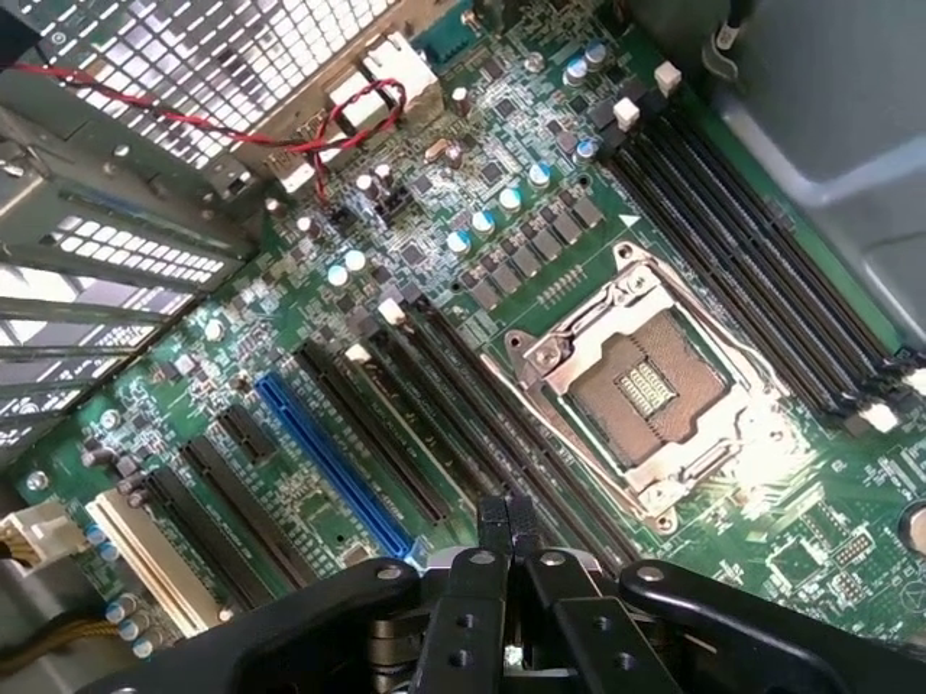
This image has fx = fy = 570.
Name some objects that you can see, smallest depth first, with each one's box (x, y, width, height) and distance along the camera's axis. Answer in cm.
1. black RAM slot: [650, 129, 227, 263]; 21.9 cm
2. black PCIe slot: [632, 136, 222, 259]; 21.9 cm
3. black PCIe slot: [612, 152, 223, 259]; 22.1 cm
4. white PCI slot: [87, 490, 133, 148]; 22.2 cm
5. black PCIe slot: [294, 343, 156, 180]; 22.2 cm
6. blue PCIe slot: [255, 372, 159, 186]; 22.3 cm
7. black RAM slot: [217, 403, 59, 61]; 22.4 cm
8. black PCIe slot: [145, 467, 128, 142]; 22.6 cm
9. black PCIe slot: [179, 437, 138, 151]; 22.7 cm
10. black PCIe slot: [360, 354, 142, 149]; 22.7 cm
11. black PCIe slot: [404, 294, 234, 268]; 22.7 cm
12. green computer motherboard: [7, 4, 919, 635]; 23.0 cm

